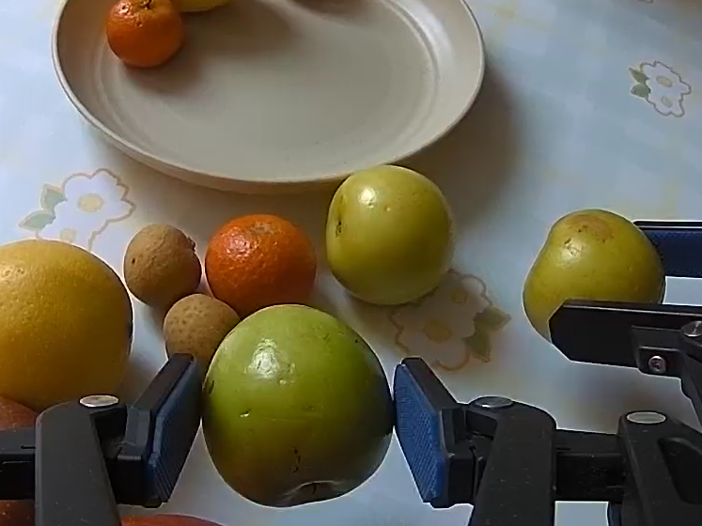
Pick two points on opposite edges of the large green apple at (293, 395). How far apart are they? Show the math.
Physical span: about 4.3 cm
Opposite edges: (279, 305), (311, 502)
Span in pixels = sqrt((311 - 279)^2 + (502 - 305)^2) = 200 px
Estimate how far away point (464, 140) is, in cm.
31.1
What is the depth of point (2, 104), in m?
0.30
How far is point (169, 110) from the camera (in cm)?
30.1
